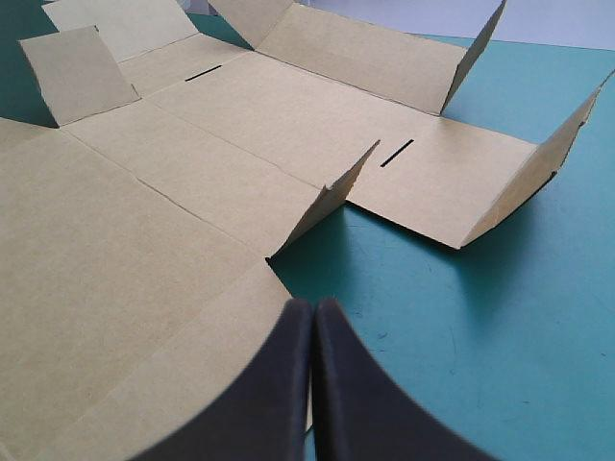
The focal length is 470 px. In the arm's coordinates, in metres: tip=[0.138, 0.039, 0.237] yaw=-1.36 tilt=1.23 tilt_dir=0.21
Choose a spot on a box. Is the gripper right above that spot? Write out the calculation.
Box: at (241, 126)
Where the gripper would land: below the image
Offset right in the image ≈ -0.068 m
Offset up in the image ≈ 0.363 m
Image right, in the arm's axes = (cos(yaw), sin(yaw)) = (cos(-1.36), sin(-1.36)) = (0.209, -0.978)
Image up, in the arm's axes = (-sin(yaw), cos(yaw)) = (0.978, 0.209)
Move = offset right × image right + offset up × image up = -0.068 × (0.209, -0.978) + 0.363 × (0.978, 0.209) = (0.341, 0.142) m
New position = tip + move = (0.138, 0.039) + (0.341, 0.142) = (0.479, 0.181) m
Distance to move = √(0.341² + 0.142²) = 0.369 m
Lined up (within 0.02 m)? 0.369 ≥ 0.02, so no
